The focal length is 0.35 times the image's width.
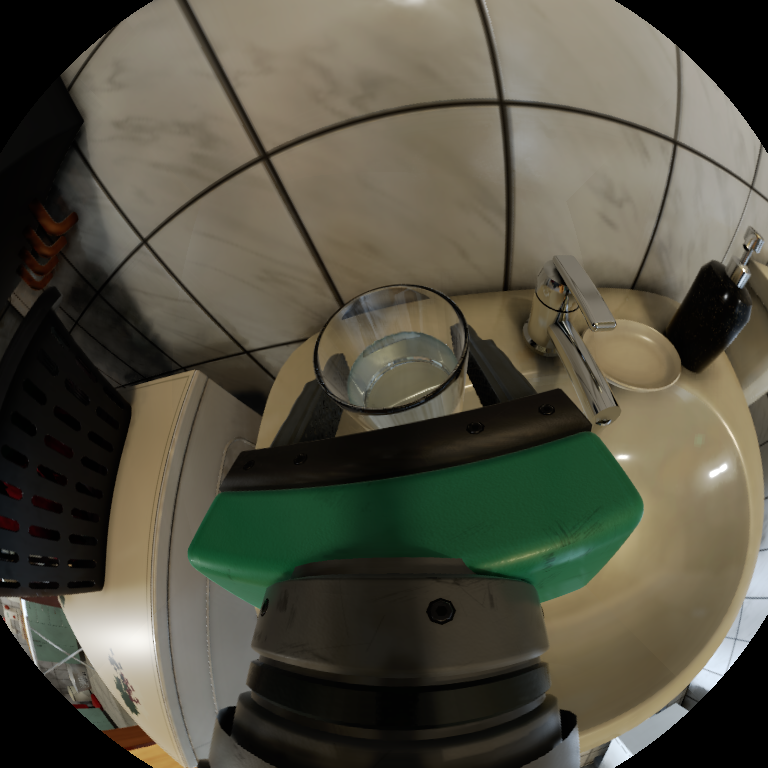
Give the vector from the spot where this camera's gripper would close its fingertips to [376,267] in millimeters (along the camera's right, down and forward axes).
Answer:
(-19, -105, 88)

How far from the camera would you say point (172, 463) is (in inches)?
8.53

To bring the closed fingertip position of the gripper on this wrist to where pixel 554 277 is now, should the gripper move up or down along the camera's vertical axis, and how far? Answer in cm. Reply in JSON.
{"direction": "up", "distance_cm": 6.3}

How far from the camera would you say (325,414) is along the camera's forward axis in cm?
13.6

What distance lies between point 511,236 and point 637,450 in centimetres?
29.8

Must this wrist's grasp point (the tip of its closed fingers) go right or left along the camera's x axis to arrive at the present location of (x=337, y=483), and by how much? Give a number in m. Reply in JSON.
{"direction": "left", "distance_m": 0.023}

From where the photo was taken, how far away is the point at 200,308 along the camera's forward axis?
31.8 centimetres

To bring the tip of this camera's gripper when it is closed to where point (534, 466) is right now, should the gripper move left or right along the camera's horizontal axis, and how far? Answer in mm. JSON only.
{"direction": "right", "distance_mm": 21}

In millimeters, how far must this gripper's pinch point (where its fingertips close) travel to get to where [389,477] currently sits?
130

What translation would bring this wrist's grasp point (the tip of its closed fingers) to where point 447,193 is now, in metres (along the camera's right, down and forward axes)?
(0.045, -0.148, 0.008)

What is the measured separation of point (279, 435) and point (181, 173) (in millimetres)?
274

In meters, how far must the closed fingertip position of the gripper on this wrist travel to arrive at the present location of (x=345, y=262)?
0.147

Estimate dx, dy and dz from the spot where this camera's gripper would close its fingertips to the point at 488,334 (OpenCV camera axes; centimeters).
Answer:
(9.6, -3.1, 7.6)

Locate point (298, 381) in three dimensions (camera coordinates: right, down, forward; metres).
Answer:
(-0.097, -0.003, 0.295)

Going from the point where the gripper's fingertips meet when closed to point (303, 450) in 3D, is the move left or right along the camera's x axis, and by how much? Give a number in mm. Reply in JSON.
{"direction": "left", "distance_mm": 36}

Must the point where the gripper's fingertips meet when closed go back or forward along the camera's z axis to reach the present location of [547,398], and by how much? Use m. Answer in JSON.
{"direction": "back", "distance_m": 0.117}

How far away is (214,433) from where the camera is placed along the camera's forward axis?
11.28 inches

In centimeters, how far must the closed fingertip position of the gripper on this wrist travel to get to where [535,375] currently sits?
14.0

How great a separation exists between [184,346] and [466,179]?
0.498 metres

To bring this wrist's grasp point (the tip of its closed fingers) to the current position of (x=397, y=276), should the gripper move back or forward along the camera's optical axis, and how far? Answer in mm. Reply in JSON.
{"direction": "forward", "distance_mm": 98}
